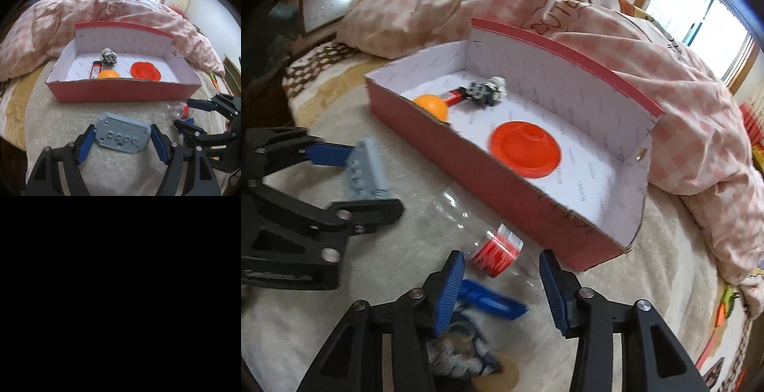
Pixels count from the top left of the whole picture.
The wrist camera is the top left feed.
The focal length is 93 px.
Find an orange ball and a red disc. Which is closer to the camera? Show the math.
Orange ball: at (108, 74), depth ≈ 12.7 cm
Red disc: at (144, 71), depth ≈ 17.8 cm
Comparison: 12.7 < 17.8
Answer: orange ball
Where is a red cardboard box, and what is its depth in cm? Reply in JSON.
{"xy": [120, 93], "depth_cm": 13.1}
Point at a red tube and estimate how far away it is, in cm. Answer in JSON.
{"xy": [95, 70], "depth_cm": 16.4}
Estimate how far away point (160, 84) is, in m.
0.12
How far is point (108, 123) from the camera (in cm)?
9.8
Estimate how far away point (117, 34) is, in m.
0.19
